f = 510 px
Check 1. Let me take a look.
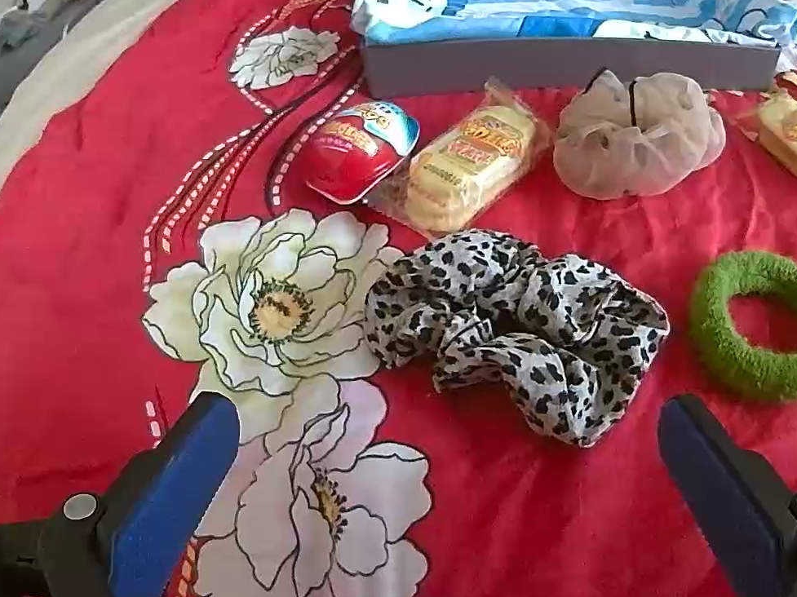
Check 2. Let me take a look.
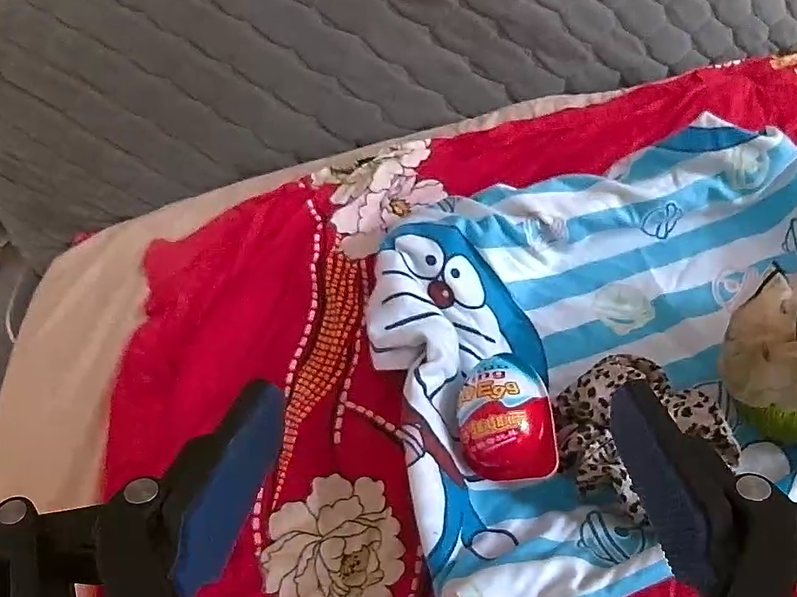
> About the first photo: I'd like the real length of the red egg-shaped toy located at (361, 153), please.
6.1 cm
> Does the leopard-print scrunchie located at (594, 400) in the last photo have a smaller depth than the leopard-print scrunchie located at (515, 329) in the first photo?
No
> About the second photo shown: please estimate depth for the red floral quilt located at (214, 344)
32.6 cm
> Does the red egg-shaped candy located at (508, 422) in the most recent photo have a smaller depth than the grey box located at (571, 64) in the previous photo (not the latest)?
Yes
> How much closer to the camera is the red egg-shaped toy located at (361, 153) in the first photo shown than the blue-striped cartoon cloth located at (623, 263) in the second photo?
8.7 cm
